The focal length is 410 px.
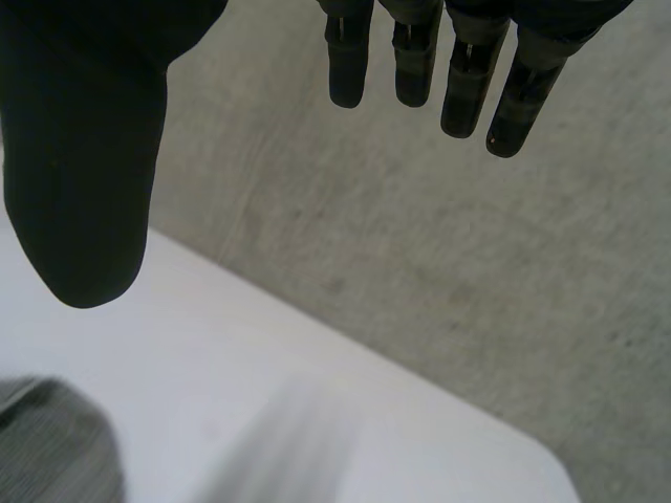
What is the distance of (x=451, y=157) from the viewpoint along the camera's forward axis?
2.035ft

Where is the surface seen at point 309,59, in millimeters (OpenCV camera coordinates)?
(-34, -295, 643)

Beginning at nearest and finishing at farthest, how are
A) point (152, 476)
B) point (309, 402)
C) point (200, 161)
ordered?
point (152, 476), point (309, 402), point (200, 161)

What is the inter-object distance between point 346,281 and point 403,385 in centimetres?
18.7

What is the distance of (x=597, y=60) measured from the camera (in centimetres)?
55.4

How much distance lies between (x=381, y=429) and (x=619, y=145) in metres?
0.504

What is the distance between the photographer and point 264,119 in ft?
2.218

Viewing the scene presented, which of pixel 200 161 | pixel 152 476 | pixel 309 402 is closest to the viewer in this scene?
pixel 152 476

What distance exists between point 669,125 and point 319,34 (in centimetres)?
50.7

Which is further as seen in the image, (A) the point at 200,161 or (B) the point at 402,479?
(A) the point at 200,161

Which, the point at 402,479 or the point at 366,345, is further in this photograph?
the point at 366,345

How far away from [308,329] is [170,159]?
0.384 m

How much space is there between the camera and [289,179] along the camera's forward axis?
685 millimetres

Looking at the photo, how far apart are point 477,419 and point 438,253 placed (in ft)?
0.879

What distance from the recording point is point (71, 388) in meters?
0.372

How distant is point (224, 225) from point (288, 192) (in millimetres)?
133

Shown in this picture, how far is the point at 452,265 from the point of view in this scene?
0.648 m

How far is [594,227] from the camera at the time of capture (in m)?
0.591

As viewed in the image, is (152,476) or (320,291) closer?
(152,476)

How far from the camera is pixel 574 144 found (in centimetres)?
57.9

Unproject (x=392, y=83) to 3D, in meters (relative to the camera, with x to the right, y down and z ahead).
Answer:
(0.091, -0.248, 0.620)

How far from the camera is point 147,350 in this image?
45.6cm

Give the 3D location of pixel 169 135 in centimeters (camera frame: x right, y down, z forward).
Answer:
(-28.4, -19.7, 72.0)
